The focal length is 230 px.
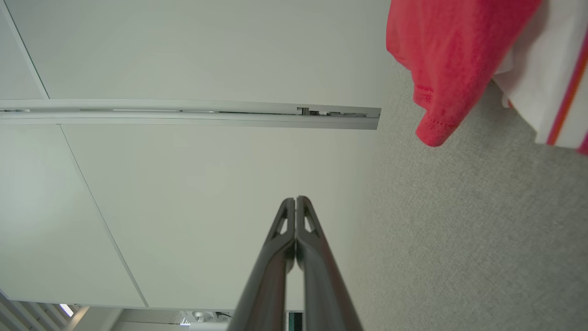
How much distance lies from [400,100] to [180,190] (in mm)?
780

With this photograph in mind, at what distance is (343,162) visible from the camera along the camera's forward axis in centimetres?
75.1

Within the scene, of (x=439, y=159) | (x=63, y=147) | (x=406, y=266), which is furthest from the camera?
(x=63, y=147)

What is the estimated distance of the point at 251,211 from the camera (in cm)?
87.0

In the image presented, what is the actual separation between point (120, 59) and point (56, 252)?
96.7 centimetres

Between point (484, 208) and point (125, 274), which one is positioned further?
point (125, 274)

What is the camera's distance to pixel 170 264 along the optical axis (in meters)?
1.014

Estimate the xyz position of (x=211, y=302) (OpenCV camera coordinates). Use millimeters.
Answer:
(-415, 600, 1138)

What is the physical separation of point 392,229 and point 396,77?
22.2 cm

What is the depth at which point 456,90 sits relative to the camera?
0.125 metres

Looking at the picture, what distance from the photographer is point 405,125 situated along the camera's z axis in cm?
28.1

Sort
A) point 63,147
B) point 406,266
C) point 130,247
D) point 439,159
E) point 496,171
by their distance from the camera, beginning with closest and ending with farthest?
point 496,171 < point 439,159 < point 406,266 < point 63,147 < point 130,247

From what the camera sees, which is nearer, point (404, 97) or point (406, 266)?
point (406, 266)

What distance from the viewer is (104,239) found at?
0.943 metres

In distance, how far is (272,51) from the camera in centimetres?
60.2

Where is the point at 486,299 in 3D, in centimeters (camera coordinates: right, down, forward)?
(13.5, 8.0, 15.2)

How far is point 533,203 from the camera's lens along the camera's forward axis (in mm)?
124

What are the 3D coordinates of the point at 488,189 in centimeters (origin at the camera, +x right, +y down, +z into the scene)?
(13.7, 0.4, 15.4)

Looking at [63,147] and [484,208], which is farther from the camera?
[63,147]

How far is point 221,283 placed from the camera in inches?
42.24

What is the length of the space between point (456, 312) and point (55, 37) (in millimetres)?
1044

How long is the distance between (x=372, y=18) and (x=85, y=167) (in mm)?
1026

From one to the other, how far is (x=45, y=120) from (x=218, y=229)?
672 mm
